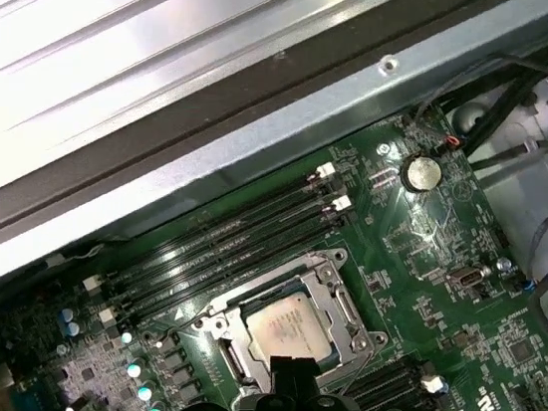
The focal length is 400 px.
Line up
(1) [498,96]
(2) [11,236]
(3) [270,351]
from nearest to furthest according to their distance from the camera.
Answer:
1. (2) [11,236]
2. (3) [270,351]
3. (1) [498,96]

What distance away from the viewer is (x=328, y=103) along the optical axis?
3.61 inches

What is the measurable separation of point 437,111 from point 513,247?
0.100m

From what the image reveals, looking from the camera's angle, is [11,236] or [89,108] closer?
[11,236]

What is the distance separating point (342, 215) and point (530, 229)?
0.419 feet

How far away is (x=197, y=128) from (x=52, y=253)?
46 mm

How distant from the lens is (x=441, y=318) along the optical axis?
23.9cm

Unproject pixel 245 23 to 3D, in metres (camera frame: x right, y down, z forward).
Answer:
(-0.019, -0.122, 0.264)

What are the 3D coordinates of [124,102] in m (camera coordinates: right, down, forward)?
(-0.101, -0.069, 0.262)

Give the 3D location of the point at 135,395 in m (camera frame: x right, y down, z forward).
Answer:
(-0.084, 0.115, 0.235)

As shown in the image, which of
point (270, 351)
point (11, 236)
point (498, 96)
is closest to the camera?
point (11, 236)

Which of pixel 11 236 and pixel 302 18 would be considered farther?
pixel 302 18

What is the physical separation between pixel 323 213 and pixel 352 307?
58 mm

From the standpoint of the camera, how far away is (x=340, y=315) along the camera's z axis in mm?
232

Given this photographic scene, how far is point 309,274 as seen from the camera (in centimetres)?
23.2

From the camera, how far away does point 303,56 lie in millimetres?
90

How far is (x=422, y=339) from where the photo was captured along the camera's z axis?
239 millimetres

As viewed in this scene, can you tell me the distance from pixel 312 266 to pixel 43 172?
0.171m

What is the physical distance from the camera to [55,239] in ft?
0.294

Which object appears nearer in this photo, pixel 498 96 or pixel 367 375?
pixel 367 375

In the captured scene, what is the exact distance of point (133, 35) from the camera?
26.2 centimetres

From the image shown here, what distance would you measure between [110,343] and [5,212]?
0.172m

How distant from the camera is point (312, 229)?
0.778 feet
